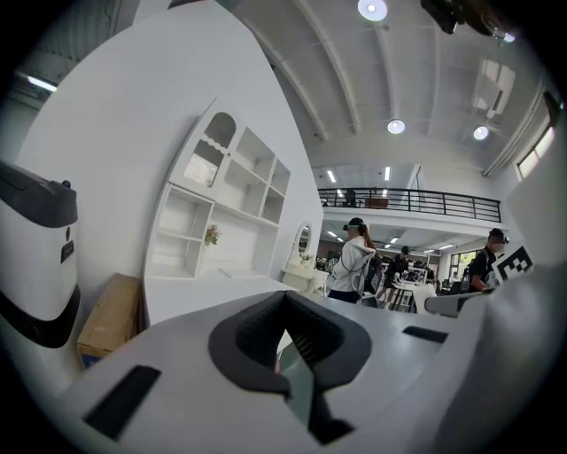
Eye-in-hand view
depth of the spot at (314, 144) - 4.99m.
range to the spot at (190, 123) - 0.70m.
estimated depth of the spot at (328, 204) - 5.06m.
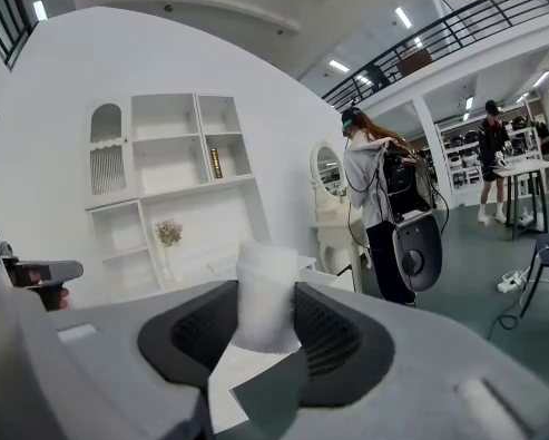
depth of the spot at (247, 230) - 1.27m.
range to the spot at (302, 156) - 1.62m.
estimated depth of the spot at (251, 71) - 1.33m.
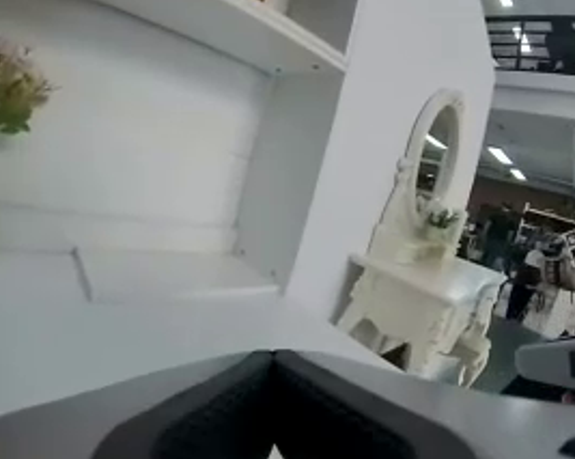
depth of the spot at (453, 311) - 1.07m.
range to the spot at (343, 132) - 1.03m.
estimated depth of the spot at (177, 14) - 0.49m.
